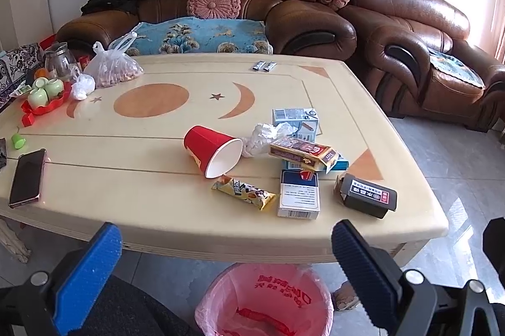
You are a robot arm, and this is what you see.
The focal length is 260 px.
(1) Can you tell whether the red cup @ <217, 152> is broader than 6.3 cm?
Solution: yes
(2) What's the camera's distance to the phone @ <25, 190>? Use centimeters. Tell me briefly.
Solution: The phone @ <25, 190> appears at a camera distance of 38.7 cm.
